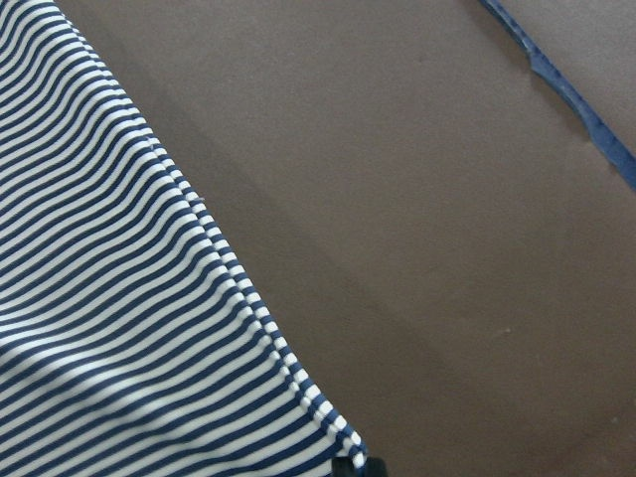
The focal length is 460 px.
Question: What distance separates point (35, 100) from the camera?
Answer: about 20.7cm

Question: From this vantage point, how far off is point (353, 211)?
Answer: about 20.4cm

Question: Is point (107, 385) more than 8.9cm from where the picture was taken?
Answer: yes

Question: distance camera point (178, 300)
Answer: about 18.0cm

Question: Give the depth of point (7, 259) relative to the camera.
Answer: about 19.6cm

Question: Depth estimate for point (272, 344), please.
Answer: about 17.0cm

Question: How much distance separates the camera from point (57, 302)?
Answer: about 19.0cm

